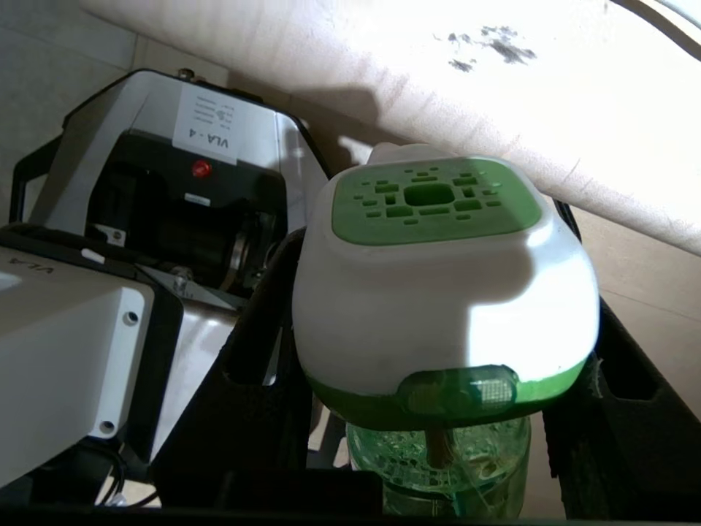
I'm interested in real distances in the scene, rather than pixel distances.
[INFO] d(pixel (108, 264), pixel (133, 274)): 0.024 m
[INFO] pixel (266, 199) camera depth: 0.900 m
[INFO] pixel (115, 69) z distance from camera: 1.102 m
[INFO] pixel (108, 264) camera depth: 0.425 m
[INFO] pixel (61, 286) distance from viewpoint: 0.364 m
